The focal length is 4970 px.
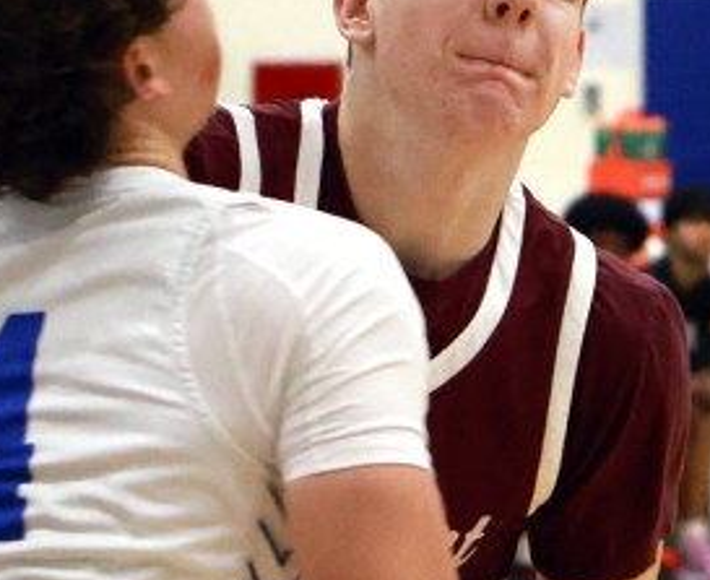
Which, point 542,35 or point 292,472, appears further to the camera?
point 542,35

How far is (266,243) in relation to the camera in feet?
9.87

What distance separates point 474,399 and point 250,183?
0.32 m

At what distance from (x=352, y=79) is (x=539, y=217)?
21 cm

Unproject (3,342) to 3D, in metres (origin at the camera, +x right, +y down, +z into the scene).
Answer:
(-0.22, 0.03, 3.09)

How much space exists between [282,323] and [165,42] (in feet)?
0.72

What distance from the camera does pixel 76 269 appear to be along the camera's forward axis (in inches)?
121

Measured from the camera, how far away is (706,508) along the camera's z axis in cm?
1713

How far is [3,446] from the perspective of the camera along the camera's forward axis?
9.97 feet

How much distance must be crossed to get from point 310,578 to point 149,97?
0.35 meters

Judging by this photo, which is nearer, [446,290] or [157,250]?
[157,250]

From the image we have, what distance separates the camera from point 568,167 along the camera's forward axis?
799 inches

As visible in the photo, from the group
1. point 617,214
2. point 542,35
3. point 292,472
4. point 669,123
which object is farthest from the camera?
point 669,123

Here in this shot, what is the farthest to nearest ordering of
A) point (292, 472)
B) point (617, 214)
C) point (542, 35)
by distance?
point (617, 214)
point (542, 35)
point (292, 472)

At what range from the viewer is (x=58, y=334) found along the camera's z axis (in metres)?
3.06

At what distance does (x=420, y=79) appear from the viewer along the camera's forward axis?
4.17 m

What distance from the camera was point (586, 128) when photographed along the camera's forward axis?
20306 mm

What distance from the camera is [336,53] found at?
20736 millimetres

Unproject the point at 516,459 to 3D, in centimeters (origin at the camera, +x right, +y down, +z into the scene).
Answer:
(13, 14, 415)

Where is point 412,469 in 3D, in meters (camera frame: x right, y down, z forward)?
(0.03, 0.11, 2.93)

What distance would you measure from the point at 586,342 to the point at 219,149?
14.5 inches

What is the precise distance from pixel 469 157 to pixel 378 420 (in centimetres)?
124
